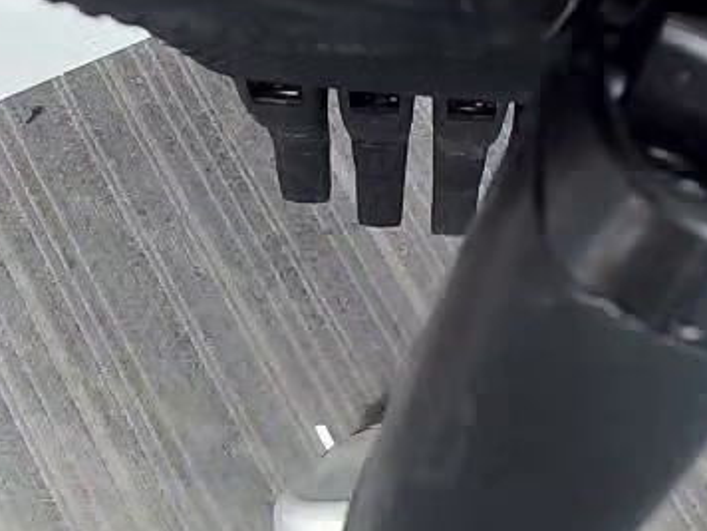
A string stretched from the surface at (563, 444) to the surface at (130, 327) would measure 60.6 centimeters.
The z-distance from the camera to the surface at (563, 444) is 6.6 centimeters.
From the viewpoint of this photo, the surface at (130, 327) is 62.6 centimeters away.
As far as I can tell, the surface at (594, 269) is 5.4 centimeters from the camera.
The depth at the surface at (147, 154) is 64.9 centimeters.
